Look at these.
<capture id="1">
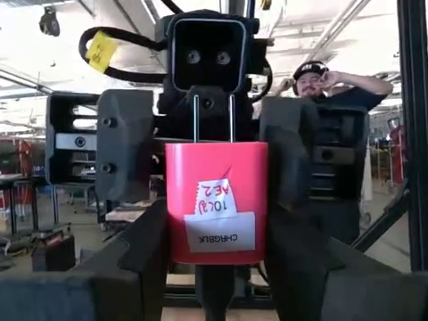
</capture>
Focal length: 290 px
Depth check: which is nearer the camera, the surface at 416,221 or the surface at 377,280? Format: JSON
{"answer": "surface at 377,280"}

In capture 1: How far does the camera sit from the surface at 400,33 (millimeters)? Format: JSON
{"answer_mm": 589}

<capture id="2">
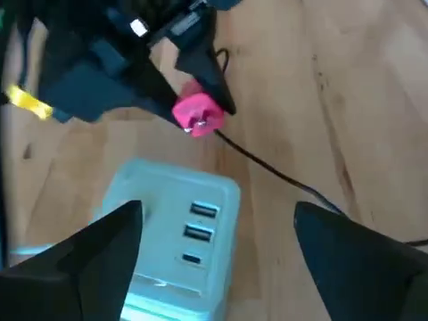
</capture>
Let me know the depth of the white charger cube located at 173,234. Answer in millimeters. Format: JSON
{"answer_mm": 136}

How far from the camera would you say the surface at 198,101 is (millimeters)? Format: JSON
{"answer_mm": 215}

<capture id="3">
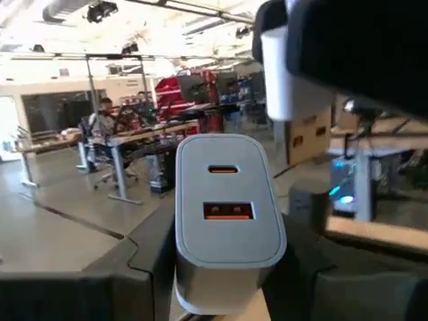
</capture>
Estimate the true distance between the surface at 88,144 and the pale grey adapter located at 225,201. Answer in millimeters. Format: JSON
{"answer_mm": 3901}

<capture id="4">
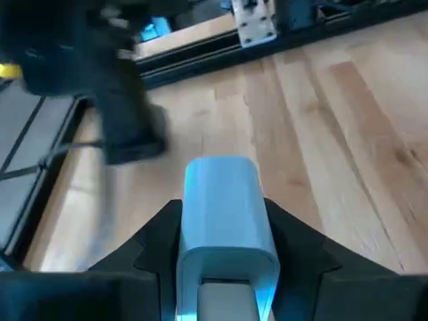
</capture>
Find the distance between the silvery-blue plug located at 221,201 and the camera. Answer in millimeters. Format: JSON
{"answer_mm": 83}

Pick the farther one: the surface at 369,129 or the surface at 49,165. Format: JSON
{"answer": "surface at 49,165"}

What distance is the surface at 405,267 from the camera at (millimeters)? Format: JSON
{"answer_mm": 212}

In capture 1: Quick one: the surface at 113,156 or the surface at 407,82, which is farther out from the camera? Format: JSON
{"answer": "surface at 407,82"}

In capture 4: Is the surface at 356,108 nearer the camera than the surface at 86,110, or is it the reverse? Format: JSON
{"answer": "surface at 356,108"}

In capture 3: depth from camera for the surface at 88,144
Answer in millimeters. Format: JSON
{"answer_mm": 3616}

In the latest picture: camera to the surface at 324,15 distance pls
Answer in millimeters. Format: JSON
{"answer_mm": 410}

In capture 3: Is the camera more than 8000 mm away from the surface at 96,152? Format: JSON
{"answer": false}

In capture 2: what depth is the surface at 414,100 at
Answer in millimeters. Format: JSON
{"answer_mm": 311}

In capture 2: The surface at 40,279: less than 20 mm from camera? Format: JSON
{"answer": false}

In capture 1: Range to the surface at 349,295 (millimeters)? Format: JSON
{"answer_mm": 55}

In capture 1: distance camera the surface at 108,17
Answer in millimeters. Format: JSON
{"answer_mm": 3444}

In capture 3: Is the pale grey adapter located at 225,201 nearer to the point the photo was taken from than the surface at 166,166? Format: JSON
{"answer": true}

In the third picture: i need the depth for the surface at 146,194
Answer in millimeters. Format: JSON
{"answer_mm": 3586}

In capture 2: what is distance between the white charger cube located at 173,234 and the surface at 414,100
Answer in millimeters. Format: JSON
{"answer_mm": 299}

